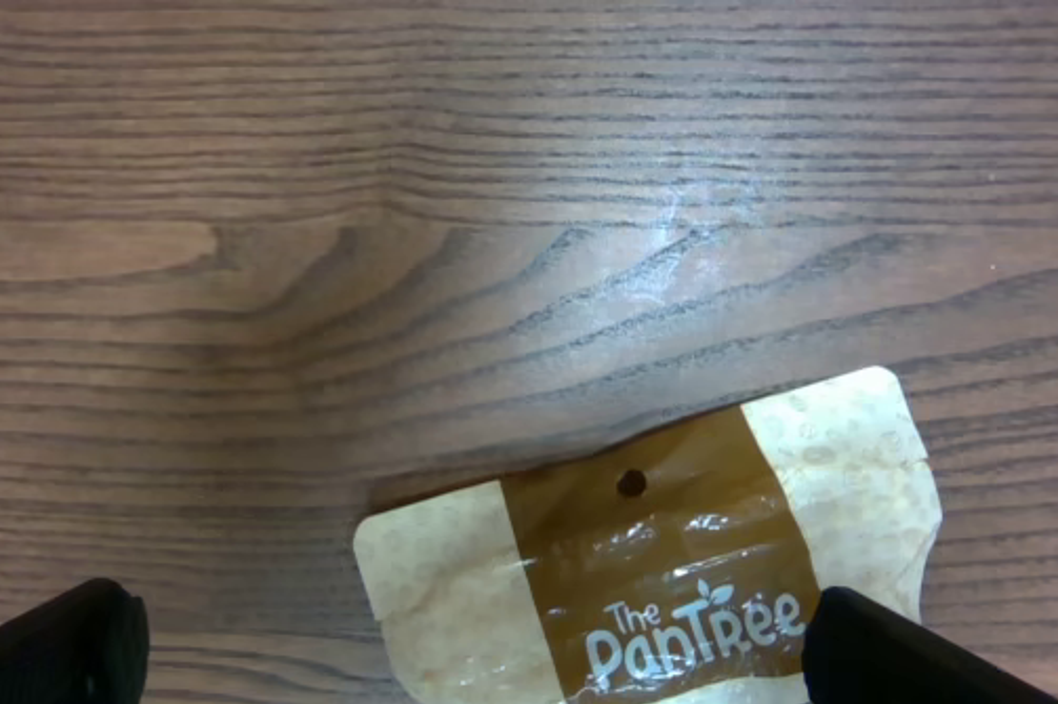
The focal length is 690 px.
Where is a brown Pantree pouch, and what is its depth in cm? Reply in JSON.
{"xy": [596, 587], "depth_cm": 17.6}
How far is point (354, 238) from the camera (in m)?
0.19
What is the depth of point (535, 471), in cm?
19.3
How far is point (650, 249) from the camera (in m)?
0.18
